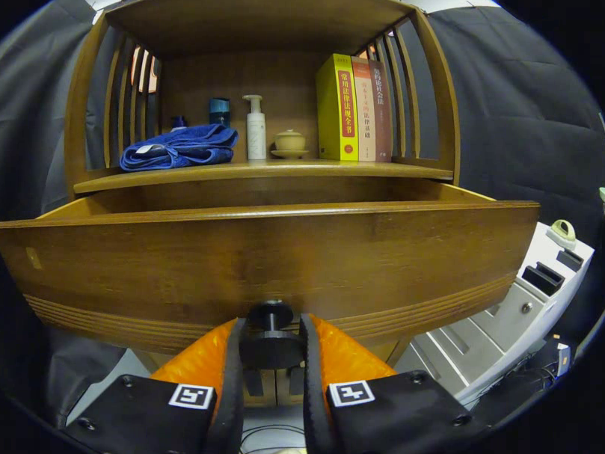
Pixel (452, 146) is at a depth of 0.29 metres.
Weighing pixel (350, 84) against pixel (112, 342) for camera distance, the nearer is pixel (112, 342).
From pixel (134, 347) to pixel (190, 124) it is 0.60 metres.
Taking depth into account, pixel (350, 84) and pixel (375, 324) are 0.49 metres apart.
